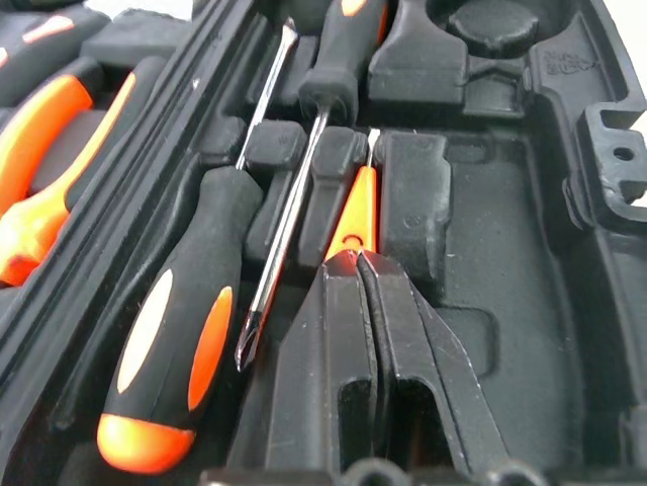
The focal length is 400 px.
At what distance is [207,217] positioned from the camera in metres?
0.116

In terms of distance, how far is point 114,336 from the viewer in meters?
0.102

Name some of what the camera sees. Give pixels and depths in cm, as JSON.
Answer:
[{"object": "slim orange tester pen", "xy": [356, 203], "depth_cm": 11.8}]

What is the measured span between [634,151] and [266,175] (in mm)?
105

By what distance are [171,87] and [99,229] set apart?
6.2cm

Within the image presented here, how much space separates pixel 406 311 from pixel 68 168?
13.3 centimetres

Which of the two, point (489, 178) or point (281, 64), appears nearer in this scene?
point (489, 178)

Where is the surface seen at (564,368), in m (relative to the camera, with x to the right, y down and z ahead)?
(0.061, 0.031, 0.099)

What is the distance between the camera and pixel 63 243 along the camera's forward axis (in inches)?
4.37

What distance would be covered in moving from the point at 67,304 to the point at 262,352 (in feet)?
0.168

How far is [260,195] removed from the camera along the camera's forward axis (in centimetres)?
12.6

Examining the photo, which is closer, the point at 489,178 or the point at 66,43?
the point at 489,178

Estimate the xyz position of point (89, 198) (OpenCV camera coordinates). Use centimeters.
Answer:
(-6.9, -1.4, 11.8)

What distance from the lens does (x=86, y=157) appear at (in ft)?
0.436

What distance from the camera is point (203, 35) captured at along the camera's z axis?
0.532 ft

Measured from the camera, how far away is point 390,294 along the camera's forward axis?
7.2 cm

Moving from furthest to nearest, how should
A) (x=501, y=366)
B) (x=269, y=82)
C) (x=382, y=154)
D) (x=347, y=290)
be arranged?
1. (x=269, y=82)
2. (x=382, y=154)
3. (x=501, y=366)
4. (x=347, y=290)

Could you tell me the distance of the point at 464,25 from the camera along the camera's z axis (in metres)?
0.165
